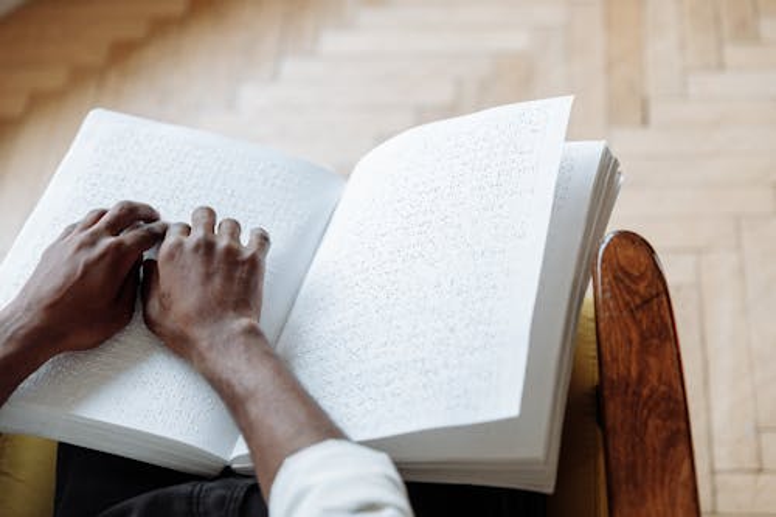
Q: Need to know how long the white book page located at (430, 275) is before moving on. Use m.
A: 0.27 meters.
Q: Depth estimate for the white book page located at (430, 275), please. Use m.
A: Estimated at 1.21 meters.
